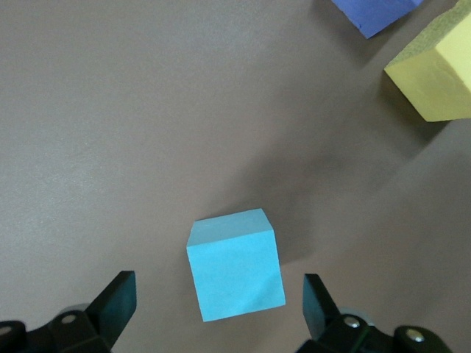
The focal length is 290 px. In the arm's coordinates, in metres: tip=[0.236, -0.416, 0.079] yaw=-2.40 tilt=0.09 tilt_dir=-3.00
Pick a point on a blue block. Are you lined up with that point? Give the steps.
Blue block: at (231, 249)
Where the gripper would land: (219, 263)
Gap right in the picture ≈ 0.008 m
Gap up in the picture ≈ 0.010 m
Picture right, in the arm's axes = (cos(yaw), sin(yaw)) = (cos(-2.40), sin(-2.40)) = (-0.737, -0.675)
Picture up, in the arm's axes = (-sin(yaw), cos(yaw)) = (0.675, -0.737)
Move = gap right × picture right + gap up × picture up = 0.008 × (-0.737, -0.675) + 0.010 × (0.675, -0.737) = (0.001, -0.013) m
New position = tip + move = (0.236, -0.416) + (0.001, -0.013) = (0.237, -0.429) m
Length of the move = √(0.001² + (-0.013)²) = 0.013 m
Lined up (within 0.02 m)? 0.013 < 0.02, so yes
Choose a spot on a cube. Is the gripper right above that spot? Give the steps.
Cube: at (430, 71)
Where the gripper would land: (219, 263)
Gap right in the picture ≈ 0.156 m
Gap up in the picture ≈ 0.131 m
Picture right, in the arm's axes = (cos(yaw), sin(yaw)) = (cos(-2.40), sin(-2.40)) = (-0.737, -0.675)
Picture up, in the arm's axes = (-sin(yaw), cos(yaw)) = (0.675, -0.737)
Move = gap right × picture right + gap up × picture up = 0.156 × (-0.737, -0.675) + 0.131 × (0.675, -0.737) = (-0.027, -0.202) m
New position = tip + move = (0.236, -0.416) + (-0.027, -0.202) = (0.209, -0.618) m
Length of the move = √((-0.027)² + (-0.202)²) = 0.204 m
Lined up (within 0.02 m)? 0.204 ≥ 0.02, so no
